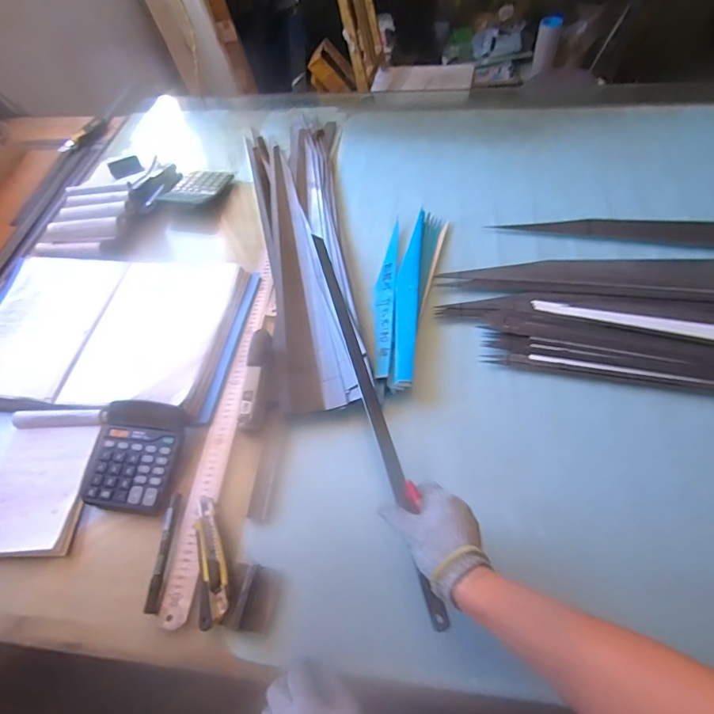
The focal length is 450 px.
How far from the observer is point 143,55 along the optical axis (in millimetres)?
1953

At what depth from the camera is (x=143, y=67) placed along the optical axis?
6.433ft

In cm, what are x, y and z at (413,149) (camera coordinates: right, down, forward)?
(13.2, -48.5, 105.4)

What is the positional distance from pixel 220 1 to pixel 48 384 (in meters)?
2.317

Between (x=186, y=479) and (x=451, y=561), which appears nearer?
(x=451, y=561)

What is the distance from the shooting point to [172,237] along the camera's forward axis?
0.957m

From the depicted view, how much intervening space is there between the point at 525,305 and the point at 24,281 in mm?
937

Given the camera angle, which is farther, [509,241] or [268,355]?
[509,241]

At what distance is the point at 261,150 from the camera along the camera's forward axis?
112.1 cm

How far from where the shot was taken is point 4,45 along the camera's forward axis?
1.441 m

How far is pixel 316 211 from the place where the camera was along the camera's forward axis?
920 millimetres

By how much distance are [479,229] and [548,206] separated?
170 mm

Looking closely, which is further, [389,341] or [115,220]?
[115,220]

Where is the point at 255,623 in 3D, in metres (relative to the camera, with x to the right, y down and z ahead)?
(-0.118, 0.309, 0.523)

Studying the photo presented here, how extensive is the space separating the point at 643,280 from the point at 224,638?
82.3 cm

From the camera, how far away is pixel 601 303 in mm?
748

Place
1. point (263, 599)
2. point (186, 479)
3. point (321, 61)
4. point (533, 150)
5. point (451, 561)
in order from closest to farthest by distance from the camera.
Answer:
1. point (451, 561)
2. point (263, 599)
3. point (186, 479)
4. point (533, 150)
5. point (321, 61)

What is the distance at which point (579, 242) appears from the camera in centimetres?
84.7

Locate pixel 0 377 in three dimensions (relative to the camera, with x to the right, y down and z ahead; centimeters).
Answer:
(-57.8, 3.3, 73.1)

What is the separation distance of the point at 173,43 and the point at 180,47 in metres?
0.032

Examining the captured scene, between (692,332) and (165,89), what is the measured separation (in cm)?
229.8

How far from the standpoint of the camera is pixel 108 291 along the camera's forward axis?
85.4 cm

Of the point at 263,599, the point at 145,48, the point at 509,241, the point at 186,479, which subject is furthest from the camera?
the point at 145,48
